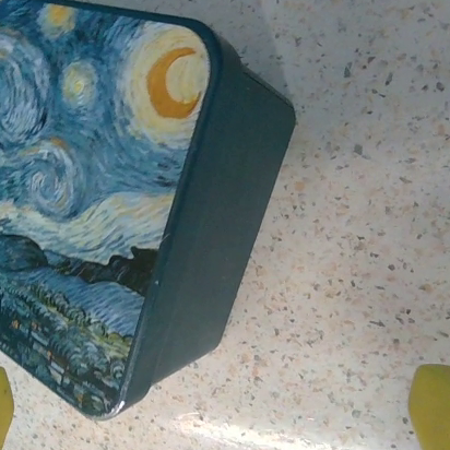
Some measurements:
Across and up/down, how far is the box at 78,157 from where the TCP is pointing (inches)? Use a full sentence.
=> In its own frame, the gripper should go toward the box at 78,157 by 1.7 in to the left and 1.2 in up.
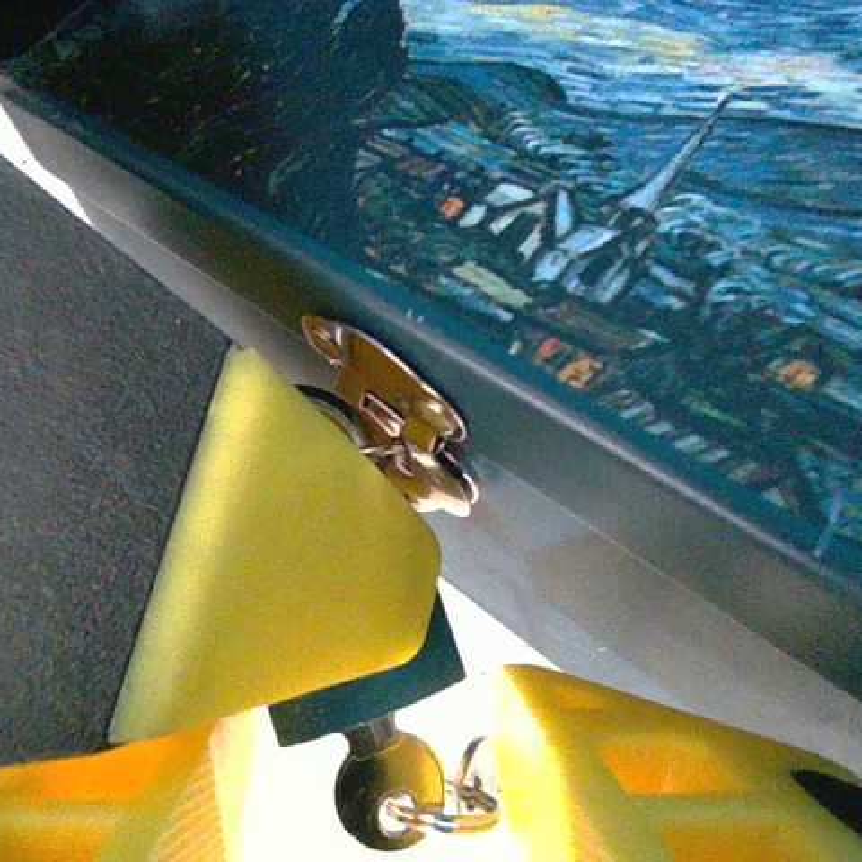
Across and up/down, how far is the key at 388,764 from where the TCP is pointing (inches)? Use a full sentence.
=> In its own frame, the gripper should go toward the key at 388,764 by 0.1 in to the right and 0.2 in down.
